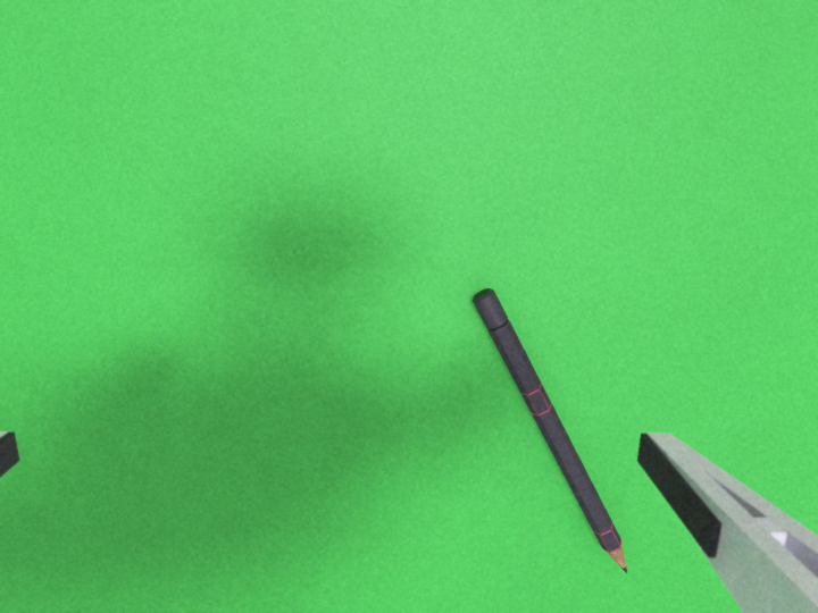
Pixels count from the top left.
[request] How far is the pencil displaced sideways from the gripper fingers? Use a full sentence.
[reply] Lining my fingers up with the pencil takes a sideways move of 2.6 in right.
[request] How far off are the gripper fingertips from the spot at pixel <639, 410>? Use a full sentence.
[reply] The straight-line distance between the gripper tips and the spot at pixel <639, 410> is 6.2 in.
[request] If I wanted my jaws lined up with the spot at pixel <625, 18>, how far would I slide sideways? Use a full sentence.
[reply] Relative to the jaws, the side-to-side position of the spot at pixel <625, 18> is 3.2 in right.
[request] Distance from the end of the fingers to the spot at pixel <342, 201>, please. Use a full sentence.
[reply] Distance from the claw tips to the spot at pixel <342, 201> is estimated at 4.5 in.
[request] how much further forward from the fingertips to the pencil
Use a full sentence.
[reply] The remaining forward travel before the fingers are even with the pencil is 4.0 in.
